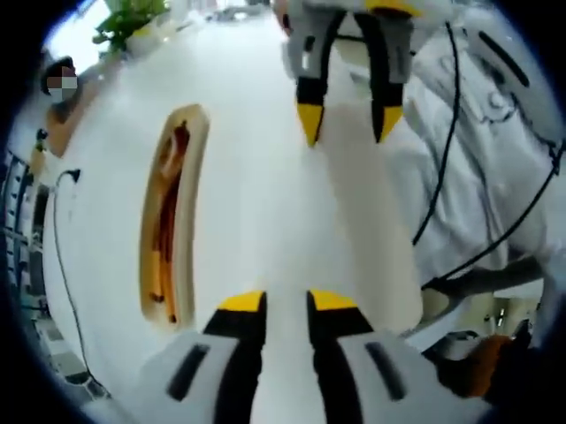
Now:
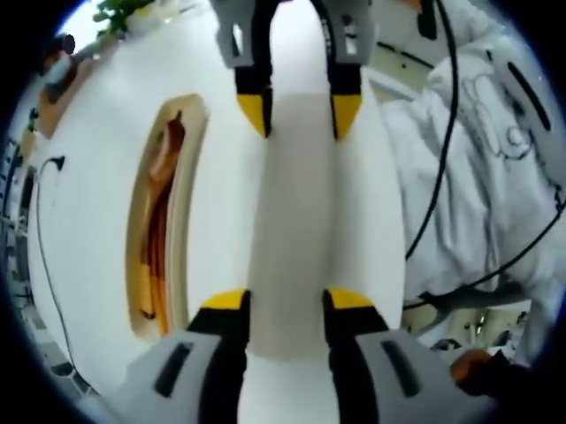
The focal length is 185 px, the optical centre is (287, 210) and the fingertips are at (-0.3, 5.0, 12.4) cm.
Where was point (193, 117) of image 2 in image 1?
[195, 124]
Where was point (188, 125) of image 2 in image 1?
[192, 131]
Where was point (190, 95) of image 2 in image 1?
[193, 105]
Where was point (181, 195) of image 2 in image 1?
[187, 192]
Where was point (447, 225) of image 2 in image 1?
[439, 199]
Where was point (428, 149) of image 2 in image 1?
[411, 129]
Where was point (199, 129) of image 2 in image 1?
[201, 134]
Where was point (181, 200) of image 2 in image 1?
[188, 197]
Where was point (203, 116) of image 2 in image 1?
[205, 122]
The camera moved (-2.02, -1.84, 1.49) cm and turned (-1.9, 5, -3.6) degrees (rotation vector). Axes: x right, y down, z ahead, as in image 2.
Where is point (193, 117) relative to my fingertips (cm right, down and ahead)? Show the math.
Same point in image 1: (195, 124)
Lens distortion: large, but it has little effect on this depth
Without the rotation = (195, 124) rotated by (1.9, -5, 3.6) degrees = (178, 105)
Shift in x = 178 - 193 = -15 px
Pixels from centre = 178 - 287 = -109 px
Depth = (focal length * move right - pixels from centre * move ahead) / shift = (185 * (-2.02) - (-109) * 1.49) / (-15) = (-373.7 - (-162.41)) / (-15) = -211.29 / (-15) = 14.1 cm
Right of the camera ≈ -8.9 cm
Down from the camera ≈ -8.7 cm
From the fingertips = (right, down, depth) - fingertips = (-8.9, -8.7, 14.1) - (-0.3, 5.0, 12.4) = (-8.6, -13.7, 1.7) cm
Would closing now pinch that exact spot? no
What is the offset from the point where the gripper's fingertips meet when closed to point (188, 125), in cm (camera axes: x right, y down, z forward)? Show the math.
Same point in image 1: (192, 131)
Lens distortion: too large to triangulate
Estimated depth ≈ 13.3 cm
Right of the camera ≈ -8.7 cm
Down from the camera ≈ -7.4 cm
From the fingertips = (right, down, depth) - fingertips = (-8.7, -7.4, 13.3) - (-0.3, 5.0, 12.4) = (-8.4, -12.4, 0.9) cm
Would closing now pinch that exact spot? no
